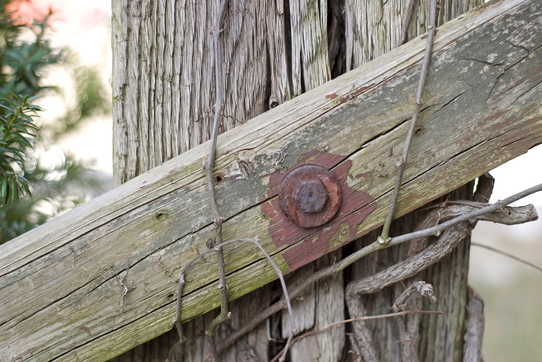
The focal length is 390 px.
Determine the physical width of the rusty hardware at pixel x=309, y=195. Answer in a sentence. The breadth of the rusty hardware at pixel x=309, y=195 is about 4.4 cm.
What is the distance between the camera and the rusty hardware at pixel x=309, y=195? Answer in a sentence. The rusty hardware at pixel x=309, y=195 sits 26.9 cm from the camera.
